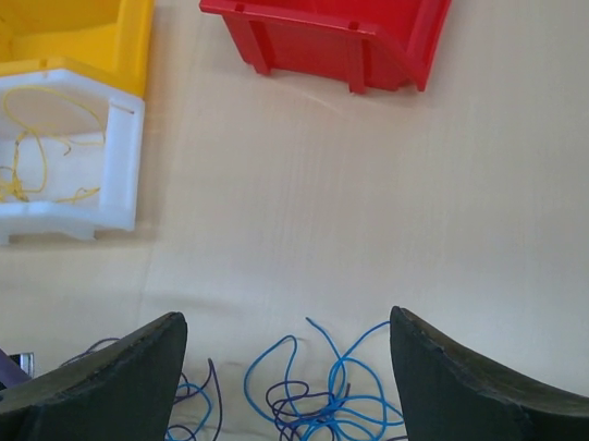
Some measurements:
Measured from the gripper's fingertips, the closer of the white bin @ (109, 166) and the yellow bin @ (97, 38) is the white bin.
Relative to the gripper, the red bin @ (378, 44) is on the right.
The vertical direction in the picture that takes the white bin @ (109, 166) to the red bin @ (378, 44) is up.
